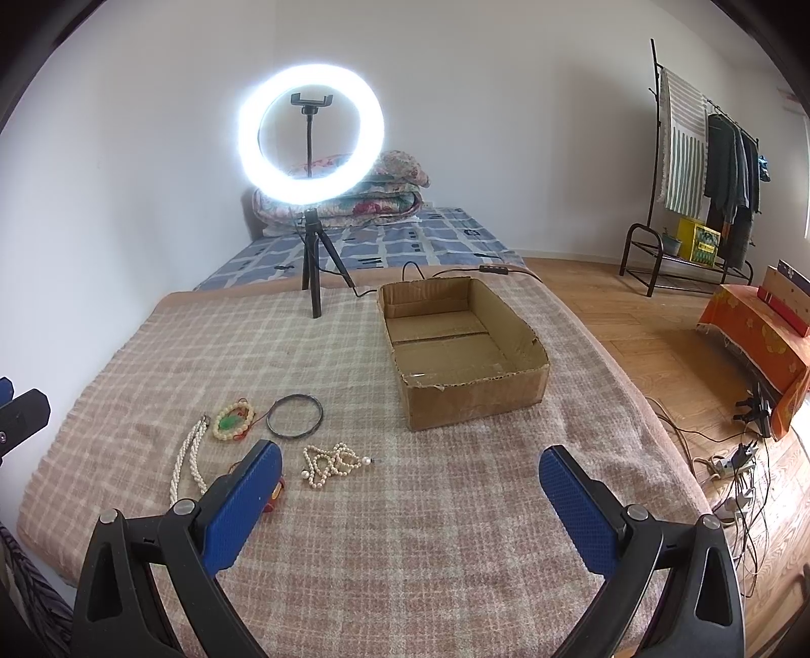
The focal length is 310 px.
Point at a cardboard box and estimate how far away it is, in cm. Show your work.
Position in the image: (468, 359)
Opposite edges: (394, 361), (530, 327)
Apparent span = √((530 - 394)² + (361 - 327)²) = 140 px
Physical span ≈ 18.8 cm
Distance from the camera = focal length × physical span / apparent span = 310 × 18.8 / 140 = 41.6 cm
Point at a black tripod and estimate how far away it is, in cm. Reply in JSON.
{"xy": [313, 229], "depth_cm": 53.6}
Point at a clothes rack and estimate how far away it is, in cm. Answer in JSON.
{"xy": [653, 250], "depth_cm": 140.1}
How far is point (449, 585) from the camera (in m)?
0.193
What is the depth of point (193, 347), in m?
0.477
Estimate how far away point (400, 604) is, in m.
0.182
